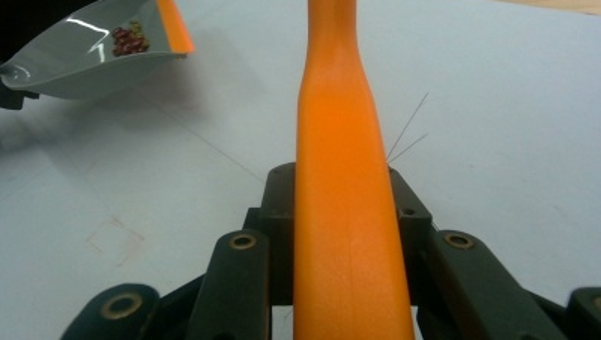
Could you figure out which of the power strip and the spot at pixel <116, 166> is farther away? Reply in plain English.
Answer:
There isn't a power strip in this view.
Range to the spot at pixel <359, 32>? Give it in mm. Reply in plain English.
Answer:
It's roughly 341 millimetres from the lens.
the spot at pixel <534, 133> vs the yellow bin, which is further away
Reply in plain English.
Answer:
There isn't a yellow bin in this view.
Less than 52 millimetres from the camera: is that where the handle at <343, 178> is? Return a boolean.
Answer:
False
please estimate depth for the dustpan
Give it in mm. Reply in plain English.
Answer:
Depth: 338 millimetres.
